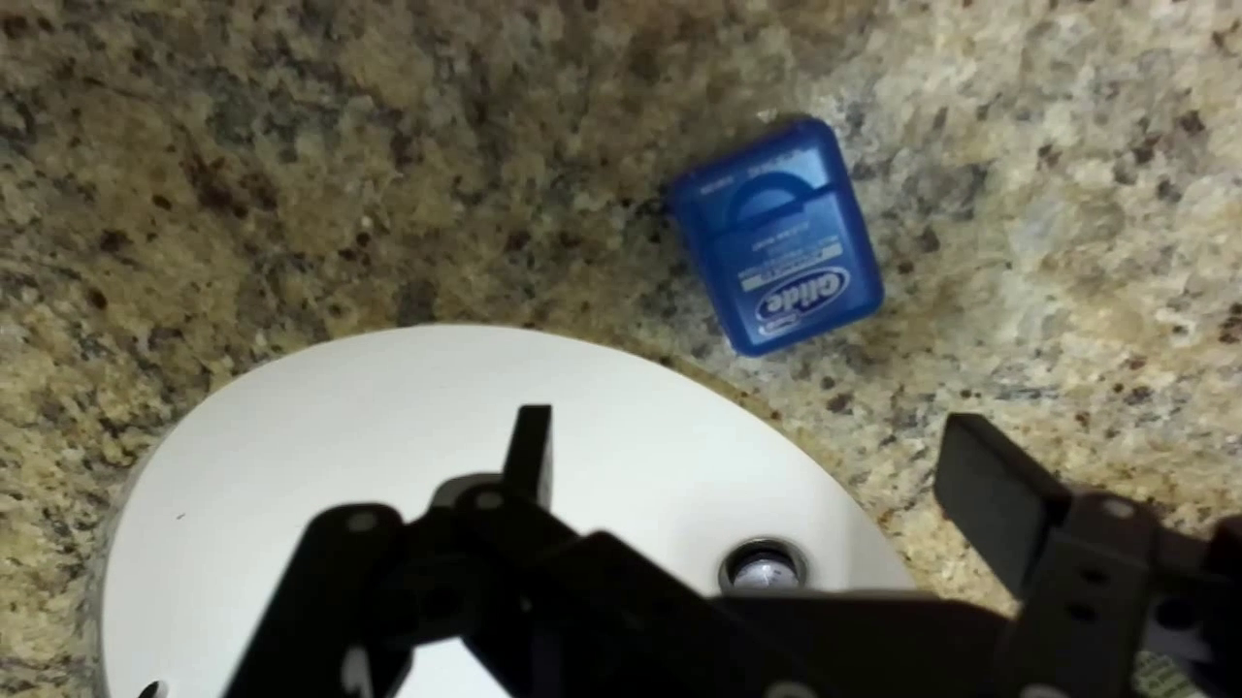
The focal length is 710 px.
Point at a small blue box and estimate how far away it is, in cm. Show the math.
Position in the image: (765, 205)
Edges: (742, 149), (822, 331)
Span in the image = √((822 - 742)² + (331 - 149)²) = 199 px
True span ≈ 4.9 cm
Depth = focal length · true span / span in the image = 710 · 4.9 / 199 = 17.5 cm
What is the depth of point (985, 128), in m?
0.171
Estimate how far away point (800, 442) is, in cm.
20.7
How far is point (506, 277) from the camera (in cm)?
19.4
